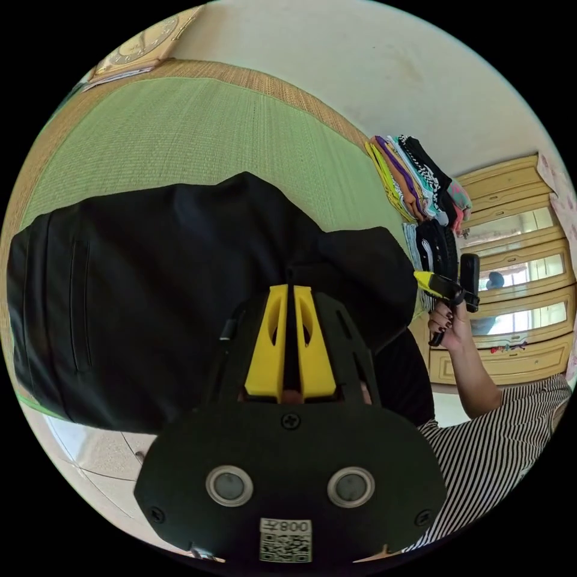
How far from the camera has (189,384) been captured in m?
0.189

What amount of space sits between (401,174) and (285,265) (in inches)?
36.14

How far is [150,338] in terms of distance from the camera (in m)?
0.171

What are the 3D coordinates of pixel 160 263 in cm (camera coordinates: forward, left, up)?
(19.1, 17.8, 4.3)

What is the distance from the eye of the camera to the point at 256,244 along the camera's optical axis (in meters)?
0.259

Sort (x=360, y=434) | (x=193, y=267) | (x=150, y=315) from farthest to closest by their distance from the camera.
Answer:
(x=193, y=267) → (x=150, y=315) → (x=360, y=434)

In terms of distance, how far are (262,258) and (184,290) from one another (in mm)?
126

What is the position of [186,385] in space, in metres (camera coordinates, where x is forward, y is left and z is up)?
(0.186, 0.141, -0.124)

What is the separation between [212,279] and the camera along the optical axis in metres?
0.230

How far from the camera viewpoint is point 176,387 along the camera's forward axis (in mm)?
177

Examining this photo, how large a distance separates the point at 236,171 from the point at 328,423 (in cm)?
39.7

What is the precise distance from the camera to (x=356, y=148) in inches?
25.15

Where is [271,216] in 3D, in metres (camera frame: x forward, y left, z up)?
(0.274, 0.031, 0.135)

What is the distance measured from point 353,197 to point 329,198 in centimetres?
14.4

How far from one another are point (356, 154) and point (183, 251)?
885 millimetres

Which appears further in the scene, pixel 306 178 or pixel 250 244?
pixel 306 178

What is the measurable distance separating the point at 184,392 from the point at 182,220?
24.6cm

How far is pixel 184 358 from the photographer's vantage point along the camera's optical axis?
0.636ft

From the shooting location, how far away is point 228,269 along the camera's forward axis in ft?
0.790

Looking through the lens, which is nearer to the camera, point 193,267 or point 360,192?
point 193,267

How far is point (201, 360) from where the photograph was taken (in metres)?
0.207

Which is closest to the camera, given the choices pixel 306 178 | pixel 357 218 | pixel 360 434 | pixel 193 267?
pixel 360 434

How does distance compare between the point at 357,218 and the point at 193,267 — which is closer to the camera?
the point at 193,267
